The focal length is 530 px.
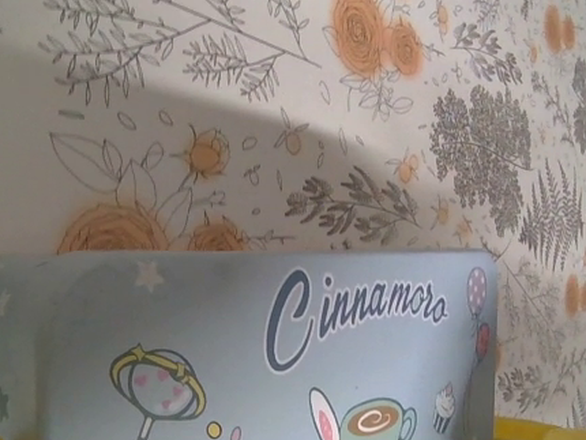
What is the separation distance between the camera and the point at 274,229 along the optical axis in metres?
0.23

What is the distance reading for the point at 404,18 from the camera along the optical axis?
0.30 m

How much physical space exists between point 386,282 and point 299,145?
0.10m

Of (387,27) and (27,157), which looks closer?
(27,157)

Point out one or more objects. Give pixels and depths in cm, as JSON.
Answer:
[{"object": "lid", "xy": [233, 345], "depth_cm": 10.9}]

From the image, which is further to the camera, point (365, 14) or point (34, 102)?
point (365, 14)

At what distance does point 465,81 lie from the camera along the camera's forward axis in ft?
1.16

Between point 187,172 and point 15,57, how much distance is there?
0.07 metres

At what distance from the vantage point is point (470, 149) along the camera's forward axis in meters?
0.36

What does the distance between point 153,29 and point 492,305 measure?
15.6cm

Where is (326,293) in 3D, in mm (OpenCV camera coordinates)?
(8, 18, 130)

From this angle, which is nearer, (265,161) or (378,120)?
(265,161)

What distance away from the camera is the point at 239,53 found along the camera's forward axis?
214mm

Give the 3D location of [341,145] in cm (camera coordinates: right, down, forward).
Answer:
(2.3, -3.5, 25.9)

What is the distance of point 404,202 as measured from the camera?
0.30 meters

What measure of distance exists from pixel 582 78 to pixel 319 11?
0.39 meters

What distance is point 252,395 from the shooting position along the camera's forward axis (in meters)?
0.11

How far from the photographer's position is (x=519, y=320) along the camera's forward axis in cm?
41.6
